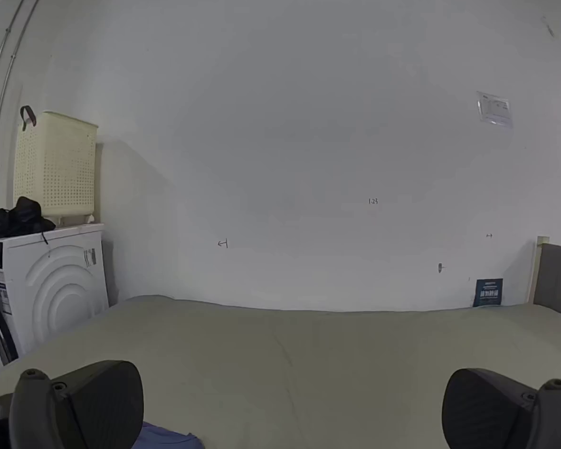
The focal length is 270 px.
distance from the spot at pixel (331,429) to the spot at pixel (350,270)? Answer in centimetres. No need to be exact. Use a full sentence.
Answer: The distance of the spot at pixel (331,429) from the spot at pixel (350,270) is about 76 cm.
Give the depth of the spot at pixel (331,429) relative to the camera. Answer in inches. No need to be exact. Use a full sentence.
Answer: Seen from the camera, the spot at pixel (331,429) lies at a depth of 16 in.
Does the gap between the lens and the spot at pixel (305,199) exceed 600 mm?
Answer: yes
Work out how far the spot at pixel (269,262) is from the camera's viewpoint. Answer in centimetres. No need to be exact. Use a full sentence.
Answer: The range from the camera to the spot at pixel (269,262) is 115 cm.
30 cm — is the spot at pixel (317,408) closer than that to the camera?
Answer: no
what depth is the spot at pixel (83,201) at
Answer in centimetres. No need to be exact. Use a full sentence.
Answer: The camera sees the spot at pixel (83,201) at a depth of 108 cm.
